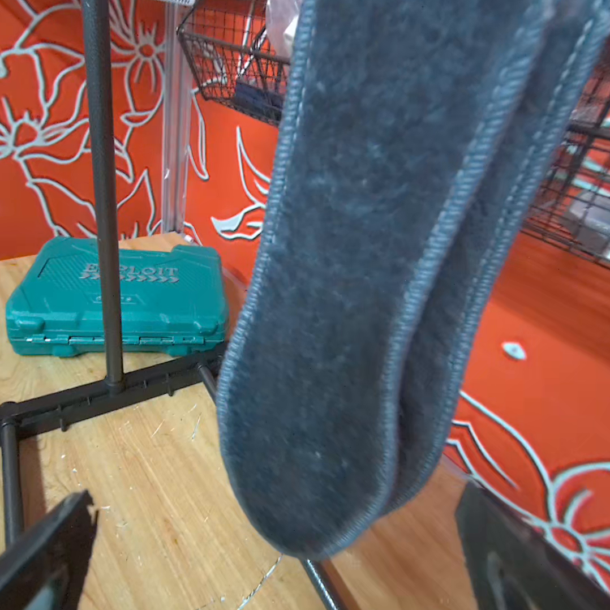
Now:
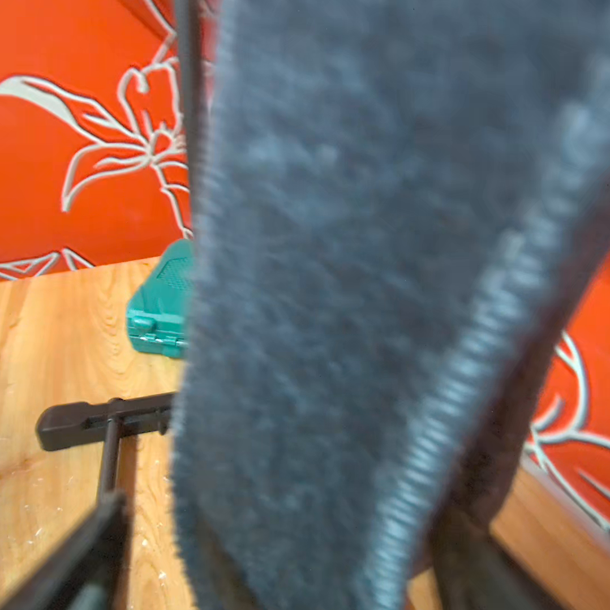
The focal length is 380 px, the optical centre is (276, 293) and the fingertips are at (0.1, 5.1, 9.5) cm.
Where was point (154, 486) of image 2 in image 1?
[64, 479]
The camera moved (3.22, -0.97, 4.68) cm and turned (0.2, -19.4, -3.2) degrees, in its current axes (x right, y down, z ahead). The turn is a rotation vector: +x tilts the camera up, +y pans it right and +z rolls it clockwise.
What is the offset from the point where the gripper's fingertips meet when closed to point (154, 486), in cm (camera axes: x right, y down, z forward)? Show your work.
Match in image 1: (64, 479)
Lens distortion: small
Without the rotation = (64, 479) rotated by (-0.2, 19.4, 3.2) degrees = (202, 451)
Parallax in x = 202 - 154 = 48 px
Pixels from centre = 202 - 276 = -74 px
Depth = (focal length × move right - pixels from centre × move ahead) / parallax = (380 × 3.22 - (-74) × 4.68) / 48 = (1223.6 - (-346.32)) / 48 = 1569.92 / 48 = 32.7 cm
Right of the camera ≈ -10.5 cm
Down from the camera ≈ 15.5 cm
From the fingertips = (right, down, depth) - fingertips = (-10.5, 15.5, 32.7) - (0.1, 5.1, 9.5) = (-10.6, 10.4, 23.2) cm
Would the fingertips close on that exact spot? no
